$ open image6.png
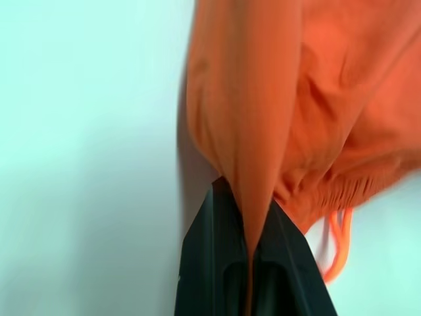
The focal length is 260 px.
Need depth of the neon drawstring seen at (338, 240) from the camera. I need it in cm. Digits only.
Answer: 13.8
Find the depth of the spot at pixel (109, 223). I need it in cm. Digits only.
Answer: 9.6
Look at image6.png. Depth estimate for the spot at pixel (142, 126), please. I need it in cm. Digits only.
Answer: 10.3
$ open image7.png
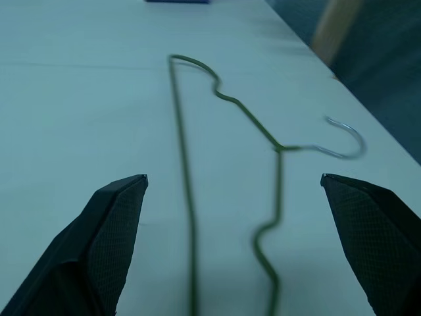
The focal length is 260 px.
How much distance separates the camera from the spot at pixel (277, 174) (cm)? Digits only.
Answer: 20.2
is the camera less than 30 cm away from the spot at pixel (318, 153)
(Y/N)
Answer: Y
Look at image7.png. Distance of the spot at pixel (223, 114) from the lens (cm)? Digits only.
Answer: 25.4
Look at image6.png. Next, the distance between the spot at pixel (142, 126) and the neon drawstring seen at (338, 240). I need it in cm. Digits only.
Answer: 11.7
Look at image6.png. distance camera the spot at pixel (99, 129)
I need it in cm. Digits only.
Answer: 9.7
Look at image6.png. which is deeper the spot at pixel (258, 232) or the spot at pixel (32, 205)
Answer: spot at pixel (32, 205)
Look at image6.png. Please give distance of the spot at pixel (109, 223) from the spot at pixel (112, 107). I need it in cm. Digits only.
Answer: 4.5
